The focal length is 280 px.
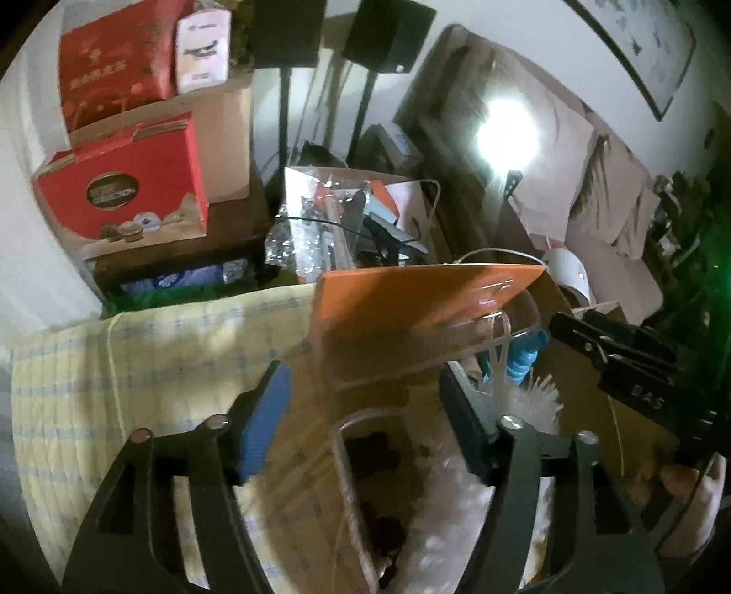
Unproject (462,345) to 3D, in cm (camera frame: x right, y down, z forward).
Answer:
(10.4, 5.3, 28.3)

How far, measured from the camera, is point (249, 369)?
223mm

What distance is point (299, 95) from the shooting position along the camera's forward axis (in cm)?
70.0

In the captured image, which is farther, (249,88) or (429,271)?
(249,88)

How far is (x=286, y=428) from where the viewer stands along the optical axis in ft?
0.673

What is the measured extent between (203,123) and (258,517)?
21.80 inches

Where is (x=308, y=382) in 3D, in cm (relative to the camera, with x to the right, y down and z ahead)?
(-4.7, 7.5, 23.1)

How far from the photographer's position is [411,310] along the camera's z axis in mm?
249

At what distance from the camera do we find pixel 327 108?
30.25 inches

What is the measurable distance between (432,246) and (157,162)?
583 millimetres

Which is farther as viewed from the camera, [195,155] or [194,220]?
[194,220]

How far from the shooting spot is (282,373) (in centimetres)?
10.7

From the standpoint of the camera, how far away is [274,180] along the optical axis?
876mm

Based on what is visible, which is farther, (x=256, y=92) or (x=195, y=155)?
(x=256, y=92)

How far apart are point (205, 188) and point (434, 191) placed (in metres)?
0.534

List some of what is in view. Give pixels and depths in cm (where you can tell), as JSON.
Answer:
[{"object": "clear plastic tray", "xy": [389, 347]}, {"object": "yellow checked cloth", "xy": [136, 365], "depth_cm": 19.0}]

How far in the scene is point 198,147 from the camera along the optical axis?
1.317 ft

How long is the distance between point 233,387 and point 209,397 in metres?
0.024
